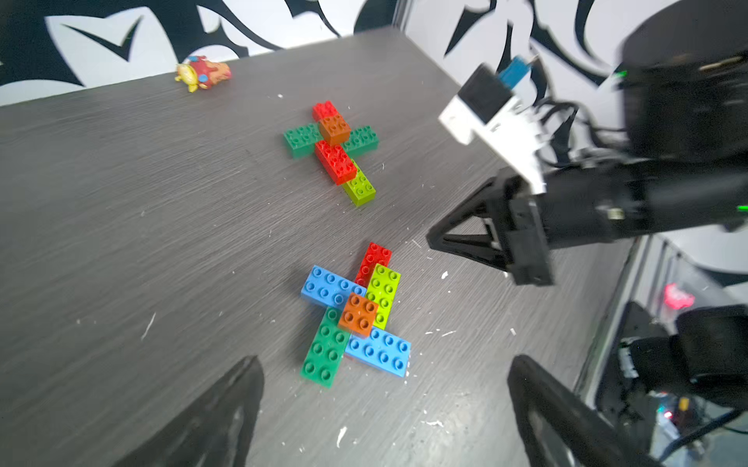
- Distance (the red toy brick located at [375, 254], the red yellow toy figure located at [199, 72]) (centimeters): 37.6
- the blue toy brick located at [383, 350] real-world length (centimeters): 6.3
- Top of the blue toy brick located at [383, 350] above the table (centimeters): 4.4
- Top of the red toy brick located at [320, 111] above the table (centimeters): 5.0
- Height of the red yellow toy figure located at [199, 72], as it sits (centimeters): 3.9
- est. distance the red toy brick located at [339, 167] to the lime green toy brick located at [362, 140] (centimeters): 6.9
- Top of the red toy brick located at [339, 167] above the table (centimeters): 4.4
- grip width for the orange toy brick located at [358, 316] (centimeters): 3.3
